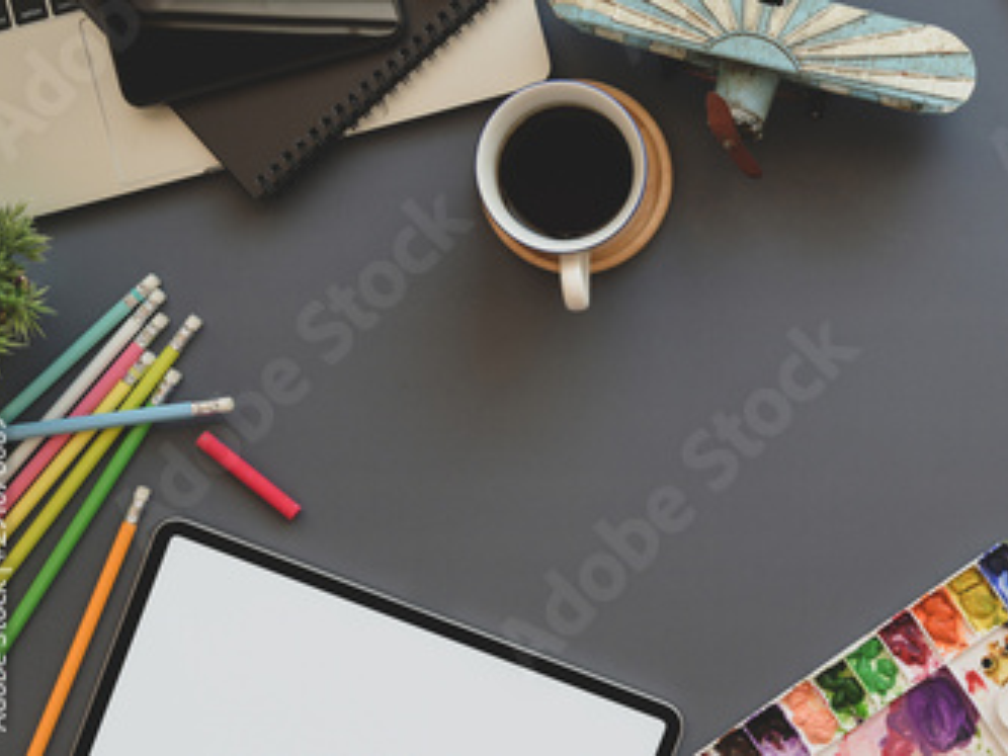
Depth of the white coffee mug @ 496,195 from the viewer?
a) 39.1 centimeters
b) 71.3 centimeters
b) 71.3 centimeters
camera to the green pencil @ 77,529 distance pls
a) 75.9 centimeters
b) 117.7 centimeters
a) 75.9 centimeters
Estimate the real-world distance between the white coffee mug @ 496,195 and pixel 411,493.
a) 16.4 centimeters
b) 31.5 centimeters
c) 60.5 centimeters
a) 16.4 centimeters
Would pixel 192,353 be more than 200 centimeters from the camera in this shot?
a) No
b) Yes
a) No
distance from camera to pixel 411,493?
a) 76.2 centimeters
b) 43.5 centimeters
a) 76.2 centimeters
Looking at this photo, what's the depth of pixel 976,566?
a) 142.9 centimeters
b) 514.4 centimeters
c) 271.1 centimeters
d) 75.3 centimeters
d) 75.3 centimeters
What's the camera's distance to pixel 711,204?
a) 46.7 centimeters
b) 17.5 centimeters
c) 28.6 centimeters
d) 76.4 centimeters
d) 76.4 centimeters
